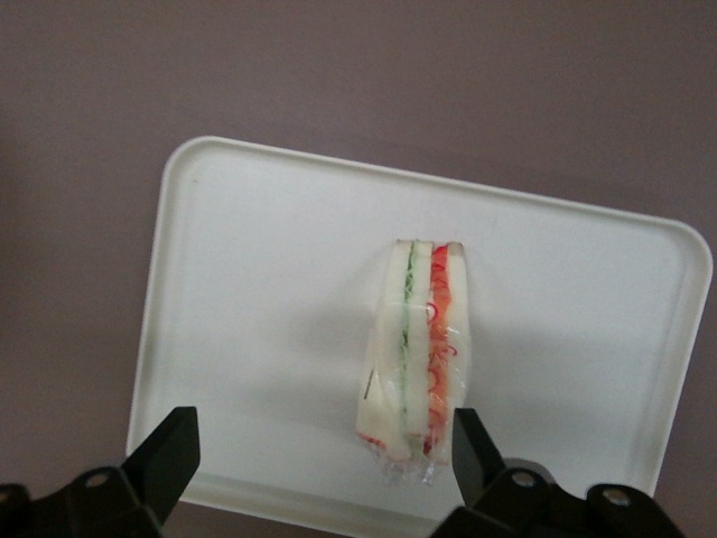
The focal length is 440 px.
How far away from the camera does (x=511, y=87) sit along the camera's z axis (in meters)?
0.30

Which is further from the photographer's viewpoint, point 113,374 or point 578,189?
point 113,374

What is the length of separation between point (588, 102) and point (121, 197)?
339 millimetres

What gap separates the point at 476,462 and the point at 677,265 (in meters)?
0.27

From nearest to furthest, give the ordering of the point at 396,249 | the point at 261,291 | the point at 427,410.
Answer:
1. the point at 427,410
2. the point at 396,249
3. the point at 261,291

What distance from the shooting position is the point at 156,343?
0.32m

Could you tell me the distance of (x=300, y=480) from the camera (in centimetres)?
32.8

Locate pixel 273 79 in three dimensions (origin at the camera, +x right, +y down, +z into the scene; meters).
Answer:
(-0.062, -0.138, 0.306)

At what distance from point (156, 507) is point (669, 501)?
35.9cm

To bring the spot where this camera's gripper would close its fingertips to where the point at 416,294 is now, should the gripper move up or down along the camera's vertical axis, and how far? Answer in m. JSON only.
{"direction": "up", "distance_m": 0.041}

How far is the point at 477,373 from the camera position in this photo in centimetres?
31.5

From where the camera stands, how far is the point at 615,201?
0.985 ft

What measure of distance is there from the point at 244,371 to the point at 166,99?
0.675 ft

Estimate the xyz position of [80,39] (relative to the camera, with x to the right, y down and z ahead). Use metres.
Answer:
(-0.202, -0.169, 0.311)

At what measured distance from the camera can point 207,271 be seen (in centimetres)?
31.8

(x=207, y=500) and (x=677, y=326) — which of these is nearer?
(x=677, y=326)

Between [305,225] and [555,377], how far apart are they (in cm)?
21.0

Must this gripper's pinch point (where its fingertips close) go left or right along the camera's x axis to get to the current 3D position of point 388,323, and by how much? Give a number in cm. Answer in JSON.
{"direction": "right", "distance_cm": 2.7}

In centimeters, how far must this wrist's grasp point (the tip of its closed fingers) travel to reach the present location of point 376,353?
8.8

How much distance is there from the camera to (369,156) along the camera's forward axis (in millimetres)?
307

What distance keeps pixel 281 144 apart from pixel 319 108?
0.04m

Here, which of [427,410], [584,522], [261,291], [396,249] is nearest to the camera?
[584,522]

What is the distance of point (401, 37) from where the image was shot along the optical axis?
29.9cm

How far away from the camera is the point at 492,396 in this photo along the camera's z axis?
0.32 m

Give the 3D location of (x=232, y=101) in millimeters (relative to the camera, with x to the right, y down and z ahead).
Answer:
(-92, -124, 309)

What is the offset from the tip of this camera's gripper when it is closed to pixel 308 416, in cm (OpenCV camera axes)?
(-2.7, 5.3, 16.0)

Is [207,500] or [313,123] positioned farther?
[207,500]
